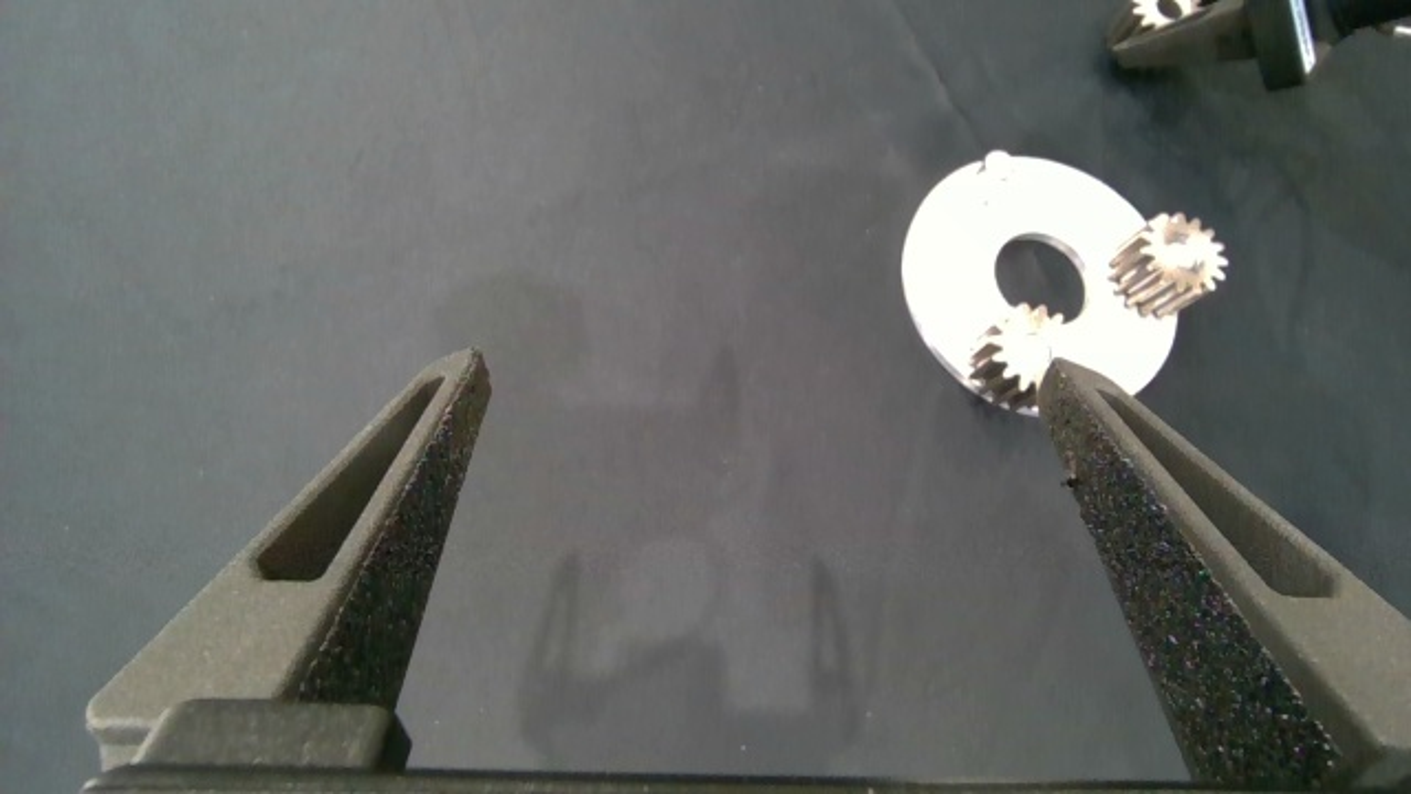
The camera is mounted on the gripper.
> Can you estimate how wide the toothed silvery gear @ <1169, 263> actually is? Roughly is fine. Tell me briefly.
The width across the toothed silvery gear @ <1169, 263> works out to 3 cm.
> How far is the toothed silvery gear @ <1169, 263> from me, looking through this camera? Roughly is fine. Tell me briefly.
From the viewpoint of this photo, the toothed silvery gear @ <1169, 263> is 19 cm away.
